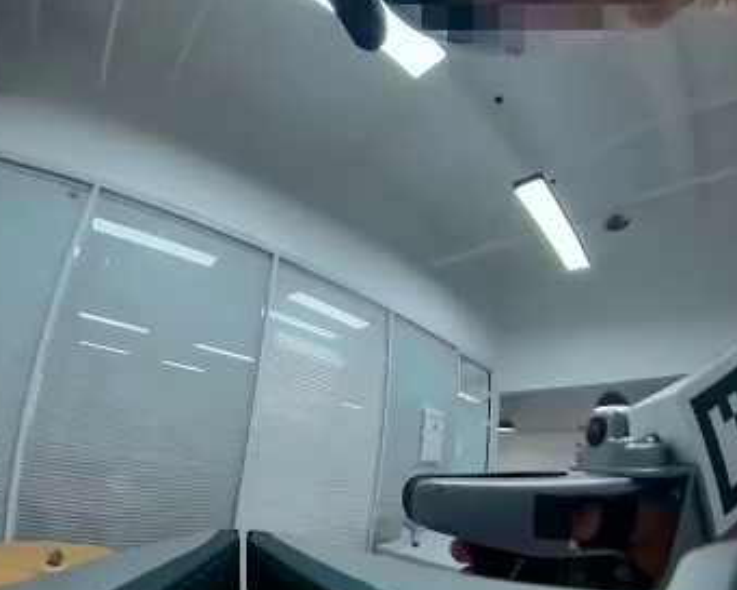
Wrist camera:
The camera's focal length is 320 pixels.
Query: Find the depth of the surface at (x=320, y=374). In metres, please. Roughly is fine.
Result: 2.04 metres
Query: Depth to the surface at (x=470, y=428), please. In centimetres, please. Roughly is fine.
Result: 344 centimetres
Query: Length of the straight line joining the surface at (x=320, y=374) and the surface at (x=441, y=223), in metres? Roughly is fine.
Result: 2.40 metres
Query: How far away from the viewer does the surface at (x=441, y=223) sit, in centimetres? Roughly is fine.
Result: 376 centimetres
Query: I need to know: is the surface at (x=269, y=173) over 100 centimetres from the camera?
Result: yes
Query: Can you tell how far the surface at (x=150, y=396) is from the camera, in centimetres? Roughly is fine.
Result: 121 centimetres
